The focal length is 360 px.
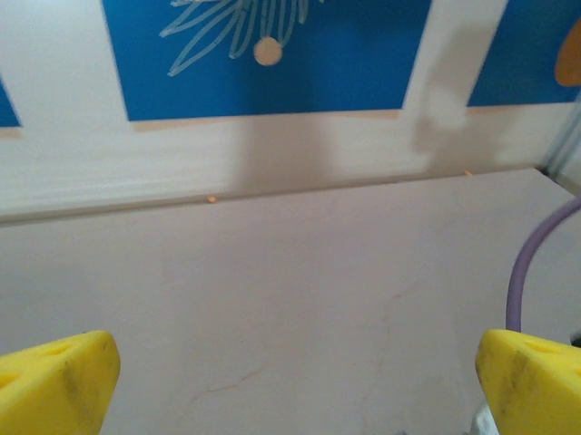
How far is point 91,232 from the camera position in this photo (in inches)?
19.19

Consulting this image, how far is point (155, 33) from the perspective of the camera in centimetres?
41.7

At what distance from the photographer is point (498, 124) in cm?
65.5

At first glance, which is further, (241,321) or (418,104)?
(418,104)

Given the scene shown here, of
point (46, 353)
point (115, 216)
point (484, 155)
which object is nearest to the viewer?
point (46, 353)

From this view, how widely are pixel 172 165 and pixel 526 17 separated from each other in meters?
0.580

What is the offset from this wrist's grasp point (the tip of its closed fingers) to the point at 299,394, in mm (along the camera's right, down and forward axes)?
(6, 135, 245)

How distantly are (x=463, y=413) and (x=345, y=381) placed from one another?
0.114 metres

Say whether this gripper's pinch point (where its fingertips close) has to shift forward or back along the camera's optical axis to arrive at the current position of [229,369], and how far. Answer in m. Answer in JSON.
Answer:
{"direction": "forward", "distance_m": 0.259}

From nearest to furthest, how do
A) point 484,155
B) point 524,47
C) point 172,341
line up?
1. point 172,341
2. point 524,47
3. point 484,155

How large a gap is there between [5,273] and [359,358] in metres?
0.423

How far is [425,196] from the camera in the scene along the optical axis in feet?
2.015

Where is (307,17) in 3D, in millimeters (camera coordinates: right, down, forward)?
(21, -255, 453)

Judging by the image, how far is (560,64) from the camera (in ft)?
2.001

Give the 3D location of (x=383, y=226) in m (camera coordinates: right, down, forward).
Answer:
(0.141, 0.014, 0.544)

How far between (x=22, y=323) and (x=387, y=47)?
56.7 cm

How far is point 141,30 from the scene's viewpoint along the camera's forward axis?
1.350ft

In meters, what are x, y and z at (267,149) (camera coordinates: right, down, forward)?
(-0.037, -0.105, 0.555)

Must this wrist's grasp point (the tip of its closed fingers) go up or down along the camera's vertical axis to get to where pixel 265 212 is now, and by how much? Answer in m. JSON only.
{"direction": "up", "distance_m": 0.042}

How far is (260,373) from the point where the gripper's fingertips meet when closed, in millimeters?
286

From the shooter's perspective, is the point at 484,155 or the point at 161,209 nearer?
the point at 161,209

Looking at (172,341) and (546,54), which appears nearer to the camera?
(172,341)

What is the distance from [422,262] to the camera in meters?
0.489

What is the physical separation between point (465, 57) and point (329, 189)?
0.964ft

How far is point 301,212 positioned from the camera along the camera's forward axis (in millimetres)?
555

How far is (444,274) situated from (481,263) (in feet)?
0.217

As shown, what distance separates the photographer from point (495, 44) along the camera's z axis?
1.805 feet
